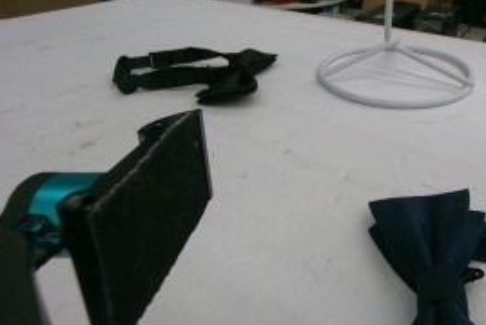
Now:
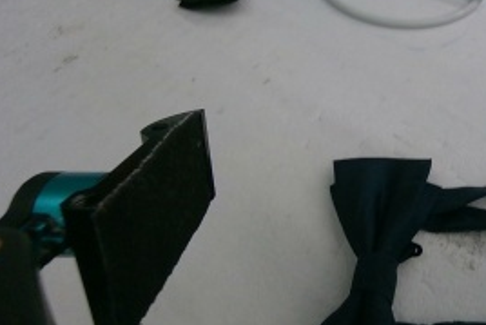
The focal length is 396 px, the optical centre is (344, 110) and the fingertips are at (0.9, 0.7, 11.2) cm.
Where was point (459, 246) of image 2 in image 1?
out of view
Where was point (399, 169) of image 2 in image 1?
[438, 202]
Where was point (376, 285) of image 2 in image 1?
[448, 293]
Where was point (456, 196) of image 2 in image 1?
out of view
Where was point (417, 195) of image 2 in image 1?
[464, 218]
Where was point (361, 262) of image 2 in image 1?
[424, 281]
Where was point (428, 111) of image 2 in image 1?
[450, 164]
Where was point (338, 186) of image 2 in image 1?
[379, 223]
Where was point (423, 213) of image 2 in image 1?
[475, 236]
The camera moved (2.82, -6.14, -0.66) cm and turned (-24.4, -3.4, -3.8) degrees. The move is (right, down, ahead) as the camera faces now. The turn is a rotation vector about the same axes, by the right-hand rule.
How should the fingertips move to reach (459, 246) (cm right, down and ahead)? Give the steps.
Match in image 1: out of view, so can't triangulate
Depth by eye: about 17.8 cm
Right of the camera = (x - centre x) * depth / focal length = (459 - 344) * 17.8 / 396 = 5.2 cm
Down from the camera = (y - centre y) * depth / focal length = (246 - 110) * 17.8 / 396 = 6.1 cm
From the fingertips = (right, down, depth) - fingertips = (5.2, 6.1, 17.8) - (0.9, 0.7, 11.2) = (4.3, 5.4, 6.6) cm
Is that point where the fingertips would close? no
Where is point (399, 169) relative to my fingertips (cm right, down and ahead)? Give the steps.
Match in image 1: (438, 202)
Lens distortion: small
Corrected for the turn = (438, 202) rotated by (24.4, 3.4, 3.8) degrees = (462, 38)
Parallax in y = 38 - 169 = -131 px
Pixels from centre = 38 - 110 = -72 px
Depth = (focal length * move down - pixels from centre * move ahead) / parallax = (396 * (-6.14) - (-72) * (-0.66)) / (-131) = (-2431.44 - 47.52) / (-131) = -2478.96 / (-131) = 18.9 cm
Right of the camera = (x - centre x) * depth / focal length = (399 - 344) * 18.9 / 396 = 2.6 cm
Down from the camera = (y - centre y) * depth / focal length = (169 - 110) * 18.9 / 396 = 2.8 cm
From the fingertips = (right, down, depth) - fingertips = (2.6, 2.8, 18.9) - (0.9, 0.7, 11.2) = (1.7, 2.1, 7.7) cm
Is that point where the fingertips would close? no
